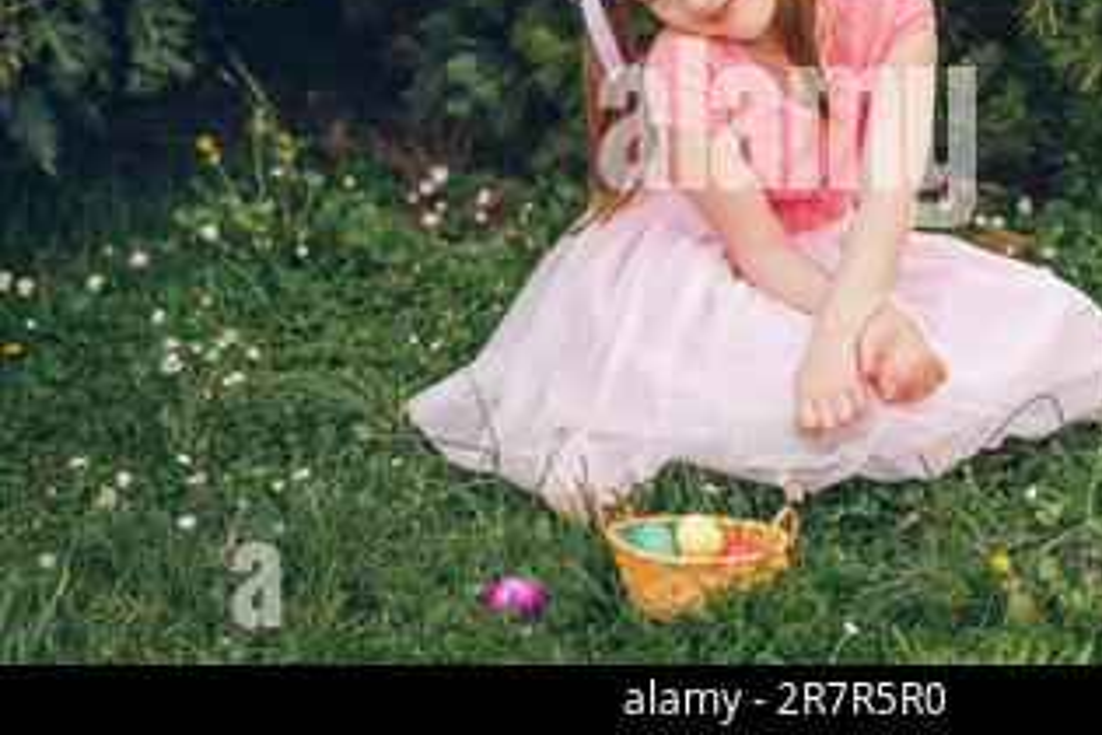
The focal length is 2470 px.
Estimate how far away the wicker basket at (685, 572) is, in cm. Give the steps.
Endpoints: (603, 537), (799, 524)
True size ≈ 27.5 cm
Size in pixels = √((799 - 603)² + (537 - 524)²) = 196 px
Distance from the camera = focal length × true size / size in pixels = 2470 × 27.5 / 196 = 346.6 cm
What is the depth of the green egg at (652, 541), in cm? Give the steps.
Endpoints: (622, 535), (676, 541)
True size ≈ 8.0 cm
Size in pixels = √((676 - 622)² + (541 - 535)²) = 54 px
Distance from the camera = focal length × true size / size in pixels = 2470 × 8.0 / 54 = 365.9 cm
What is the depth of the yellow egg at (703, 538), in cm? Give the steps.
Endpoints: (675, 535), (725, 535)
True size ≈ 7.2 cm
Size in pixels = 725 - 675 = 50 px
Distance from the camera = focal length × true size / size in pixels = 2470 × 7.2 / 50 = 355.7 cm
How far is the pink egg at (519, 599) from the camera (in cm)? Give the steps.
Endpoints: (484, 590), (547, 600)
True size ≈ 9.2 cm
Size in pixels = √((547 - 484)² + (600 - 590)²) = 64 px
Distance from the camera = focal length × true size / size in pixels = 2470 × 9.2 / 64 = 355.1 cm
